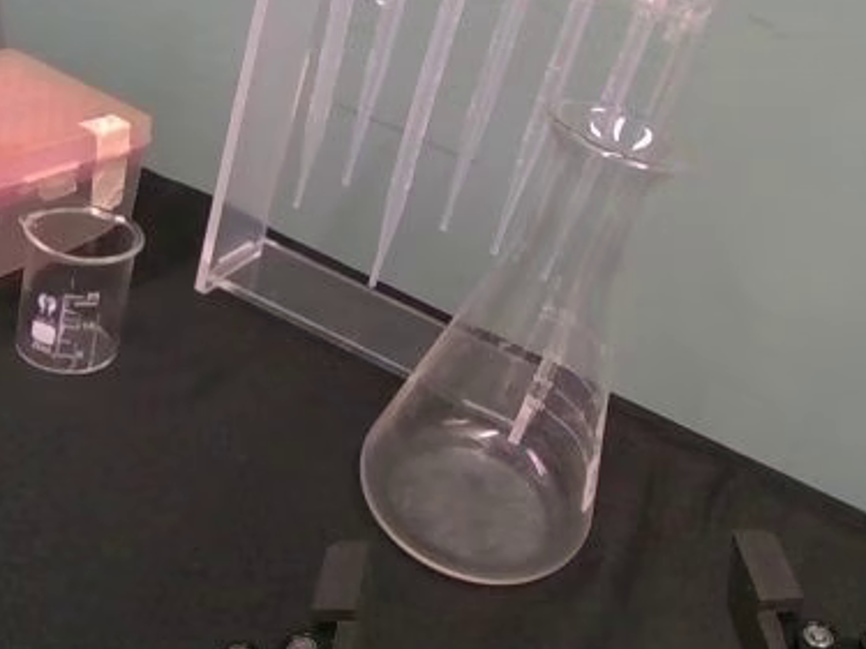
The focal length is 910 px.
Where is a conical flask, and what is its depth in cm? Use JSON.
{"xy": [481, 453], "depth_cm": 34.5}
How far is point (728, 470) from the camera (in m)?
0.40
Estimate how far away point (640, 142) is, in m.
0.27
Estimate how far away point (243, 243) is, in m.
0.41
